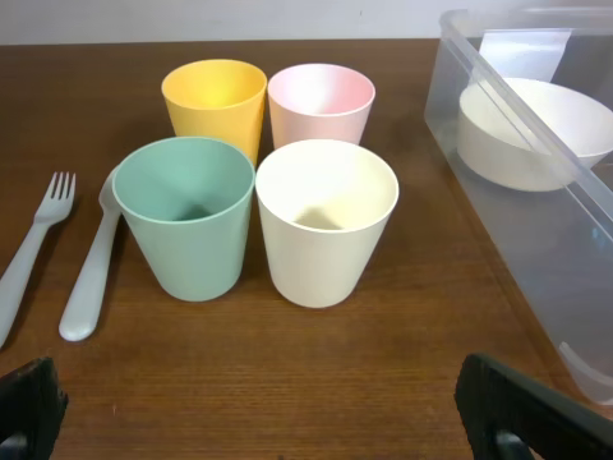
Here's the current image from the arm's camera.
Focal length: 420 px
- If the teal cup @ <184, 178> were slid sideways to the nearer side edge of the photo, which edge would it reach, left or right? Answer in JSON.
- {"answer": "left"}
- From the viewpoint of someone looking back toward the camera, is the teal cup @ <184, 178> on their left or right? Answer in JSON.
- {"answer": "right"}
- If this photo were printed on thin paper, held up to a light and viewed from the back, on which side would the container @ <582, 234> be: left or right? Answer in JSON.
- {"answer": "left"}
